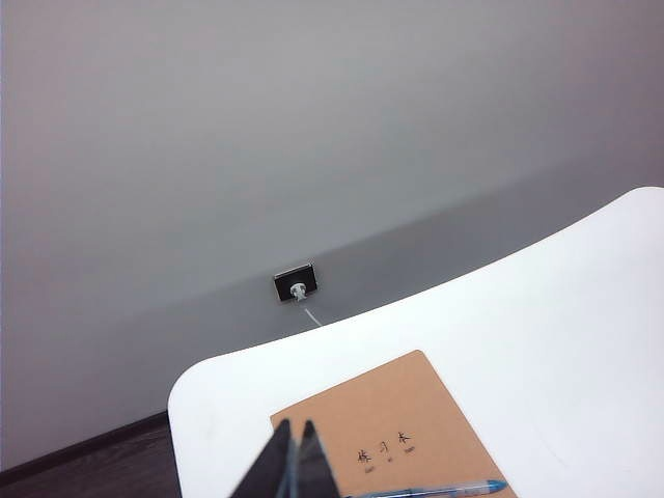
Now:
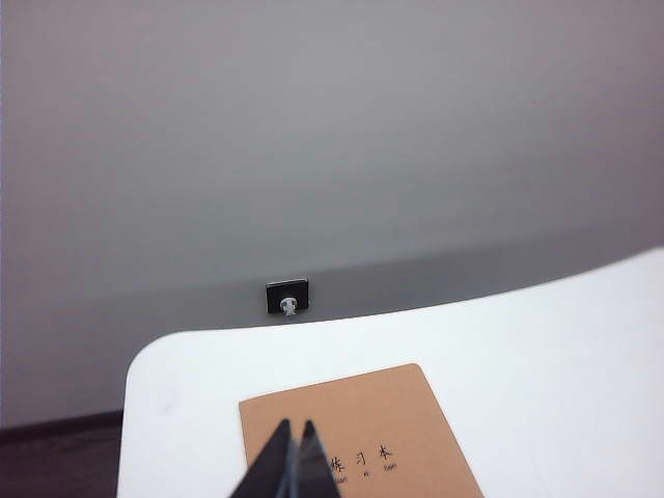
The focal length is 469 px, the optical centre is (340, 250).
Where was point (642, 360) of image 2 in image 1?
[625, 307]
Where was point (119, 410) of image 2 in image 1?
[167, 410]
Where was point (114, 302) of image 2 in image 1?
[139, 321]
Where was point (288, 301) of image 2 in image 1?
[297, 287]
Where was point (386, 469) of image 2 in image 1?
[406, 452]
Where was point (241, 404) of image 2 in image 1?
[272, 417]
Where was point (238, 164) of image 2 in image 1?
[224, 177]
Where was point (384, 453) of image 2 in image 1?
[403, 439]
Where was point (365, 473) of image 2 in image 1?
[389, 459]
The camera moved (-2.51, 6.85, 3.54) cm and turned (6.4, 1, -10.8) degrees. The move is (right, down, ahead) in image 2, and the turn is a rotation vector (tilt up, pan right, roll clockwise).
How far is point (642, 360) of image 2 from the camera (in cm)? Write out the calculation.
Same point in image 1: (625, 307)
Lens distortion: small
Without the rotation = (625, 307) rotated by (-6.4, -1, 10.8) degrees = (600, 413)
Shift in y = 413 - 360 = 53 px
Pixels from centre = 413 - 250 = 163 px
Depth = (focal length * move down - pixels from centre * move ahead) / shift = (469 * 6.85 - 163 * 3.54) / 53 = (3212.65 - 577.02) / 53 = 2635.63 / 53 = 49.7 cm
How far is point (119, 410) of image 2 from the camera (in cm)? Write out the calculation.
Same point in image 1: (167, 410)
Lens distortion: small
Without the rotation = (167, 410) rotated by (-6.4, -1, 10.8) degrees = (117, 434)
Shift in y = 434 - 410 = 24 px
Pixels from centre = 434 - 250 = 184 px
Depth = (focal length * move down - pixels from centre * move ahead) / shift = (469 * 6.85 - 184 * 3.54) / 24 = (3212.65 - 651.36) / 24 = 2561.29 / 24 = 106.7 cm
